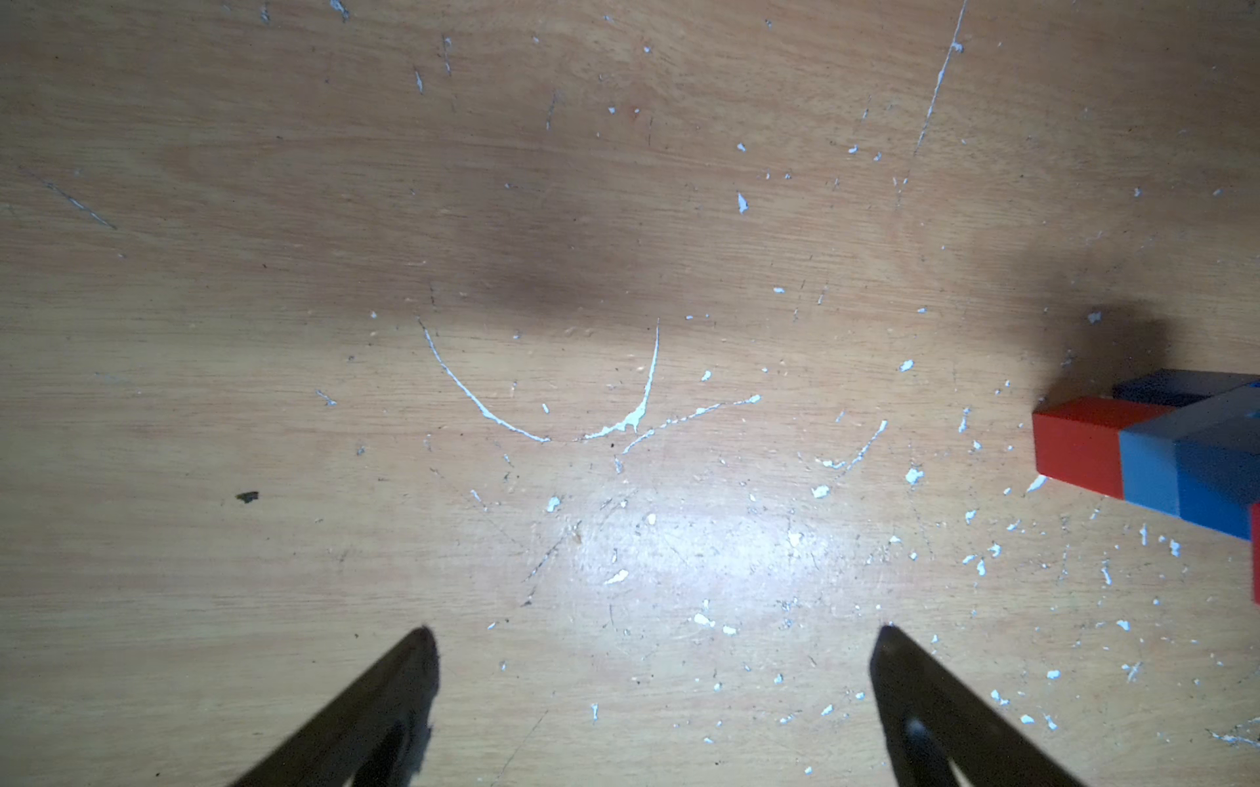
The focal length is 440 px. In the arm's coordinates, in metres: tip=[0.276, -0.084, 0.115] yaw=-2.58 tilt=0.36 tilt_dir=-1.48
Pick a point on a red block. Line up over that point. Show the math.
Red block: at (1078, 427)
Where the gripper would land: (597, 475)
Offset right in the image: about 0.232 m
Offset up in the image: about 0.016 m
Image right, in the arm's axes = (cos(yaw), sin(yaw)) = (cos(-2.58), sin(-2.58)) = (-0.846, -0.533)
Image up, in the arm's axes = (-sin(yaw), cos(yaw)) = (0.533, -0.846)
Move = offset right * image right + offset up * image up = 0.232 * (-0.846, -0.533) + 0.016 * (0.533, -0.846) = (-0.188, -0.137) m
Target = tip + move = (0.276, -0.084) + (-0.188, -0.137) = (0.088, -0.221) m
Length of the move = sqrt((-0.188)^2 + (-0.137)^2) = 0.233 m
Lined up before the move (within 0.02 m)? 0.233 >= 0.02, so no
